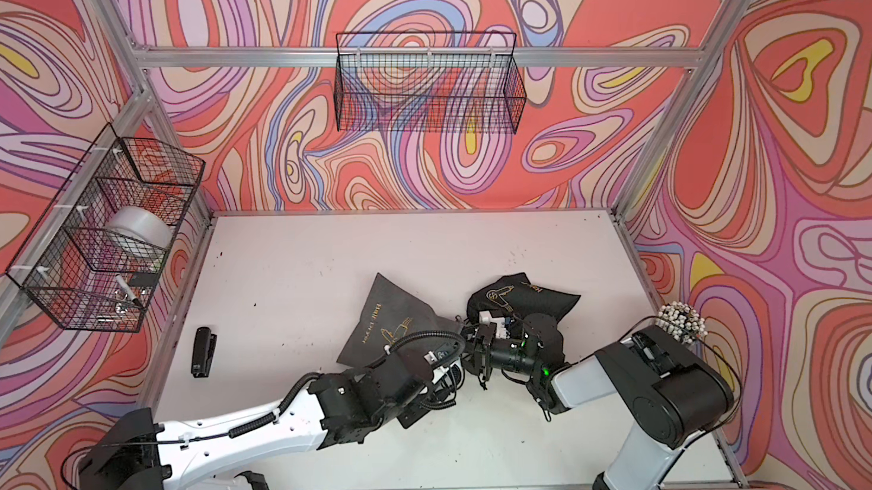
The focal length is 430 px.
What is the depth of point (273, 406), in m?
0.51
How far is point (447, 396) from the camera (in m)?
0.80
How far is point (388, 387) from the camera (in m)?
0.57
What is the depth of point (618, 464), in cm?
62.7
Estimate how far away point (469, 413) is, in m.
0.90
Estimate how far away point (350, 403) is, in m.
0.57
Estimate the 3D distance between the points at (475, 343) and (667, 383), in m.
0.35
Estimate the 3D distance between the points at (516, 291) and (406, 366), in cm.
48.9
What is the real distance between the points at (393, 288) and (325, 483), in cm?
42.4
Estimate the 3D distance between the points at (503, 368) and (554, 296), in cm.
25.4
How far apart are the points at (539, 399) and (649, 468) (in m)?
0.19
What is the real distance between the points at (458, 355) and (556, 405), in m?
0.20
